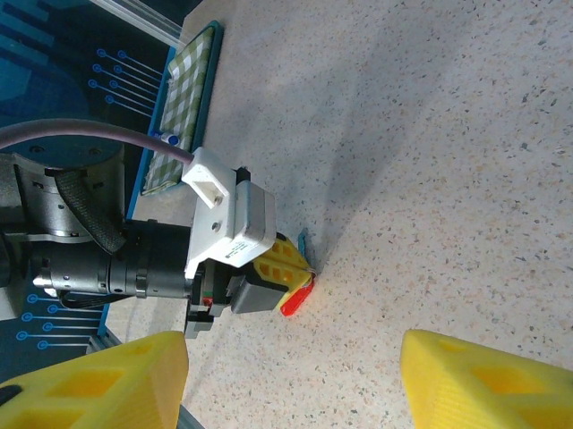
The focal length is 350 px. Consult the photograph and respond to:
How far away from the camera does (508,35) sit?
0.760ft

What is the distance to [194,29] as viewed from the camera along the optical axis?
0.725 metres

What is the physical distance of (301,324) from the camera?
30.9 cm

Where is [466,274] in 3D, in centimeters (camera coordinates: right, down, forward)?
(11.1, 3.5, 21.6)

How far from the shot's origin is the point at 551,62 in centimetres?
20.8

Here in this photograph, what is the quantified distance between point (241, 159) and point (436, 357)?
0.406 meters

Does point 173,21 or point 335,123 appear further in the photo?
point 173,21

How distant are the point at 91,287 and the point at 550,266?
0.930 ft

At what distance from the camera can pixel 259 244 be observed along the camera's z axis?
0.205 metres

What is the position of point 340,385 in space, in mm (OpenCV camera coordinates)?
(40, 127, 264)

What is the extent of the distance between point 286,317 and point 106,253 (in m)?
0.164

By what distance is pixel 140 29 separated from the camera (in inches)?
32.17

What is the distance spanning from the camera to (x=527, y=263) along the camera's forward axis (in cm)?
19.3

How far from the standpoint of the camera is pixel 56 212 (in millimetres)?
201

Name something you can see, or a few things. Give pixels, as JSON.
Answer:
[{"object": "keyring", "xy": [297, 299]}]

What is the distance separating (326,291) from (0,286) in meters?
0.223

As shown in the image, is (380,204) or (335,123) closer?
(380,204)

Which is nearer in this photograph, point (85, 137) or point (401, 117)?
point (85, 137)
